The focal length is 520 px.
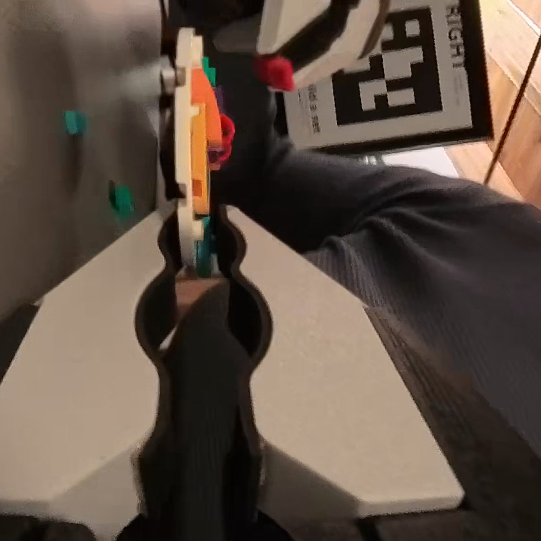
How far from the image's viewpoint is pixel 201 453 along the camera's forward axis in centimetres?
23.9

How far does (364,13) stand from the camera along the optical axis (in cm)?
20.9

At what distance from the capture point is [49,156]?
15.5cm

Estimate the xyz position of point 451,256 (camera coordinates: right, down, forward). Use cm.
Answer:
(10.6, -0.8, 32.6)

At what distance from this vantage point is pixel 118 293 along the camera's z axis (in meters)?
0.096

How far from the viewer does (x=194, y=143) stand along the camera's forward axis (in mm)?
111

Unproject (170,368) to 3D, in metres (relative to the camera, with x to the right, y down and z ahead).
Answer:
(-0.054, 0.051, 0.267)

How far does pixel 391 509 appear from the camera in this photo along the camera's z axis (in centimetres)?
6.6

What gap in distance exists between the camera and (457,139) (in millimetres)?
774

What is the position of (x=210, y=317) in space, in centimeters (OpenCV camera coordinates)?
(-3.6, 2.6, 28.8)

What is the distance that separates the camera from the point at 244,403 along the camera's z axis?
0.078 meters

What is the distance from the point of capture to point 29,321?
87 millimetres
